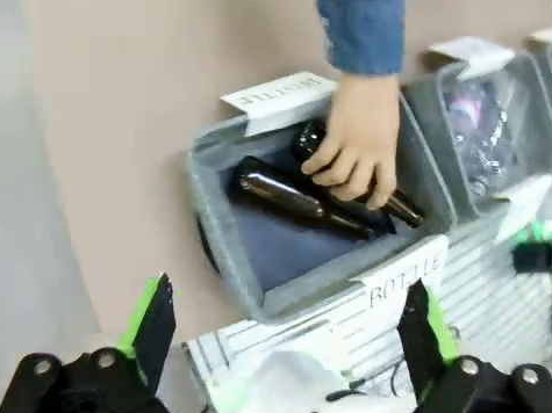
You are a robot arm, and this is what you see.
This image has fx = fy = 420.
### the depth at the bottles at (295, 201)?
50.1 cm.

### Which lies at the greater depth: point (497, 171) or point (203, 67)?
Point (497, 171).

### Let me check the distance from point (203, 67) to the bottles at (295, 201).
21.2 cm.

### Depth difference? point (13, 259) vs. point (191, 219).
60.0 cm.

